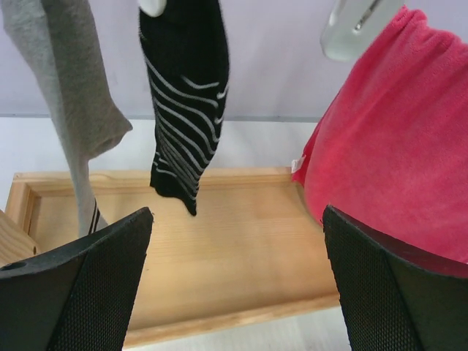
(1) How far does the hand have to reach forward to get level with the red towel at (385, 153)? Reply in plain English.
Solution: Projected onto the approach axis, the distance from the fingertips to the red towel comes to 162 mm.
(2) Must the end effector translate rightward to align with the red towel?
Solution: yep
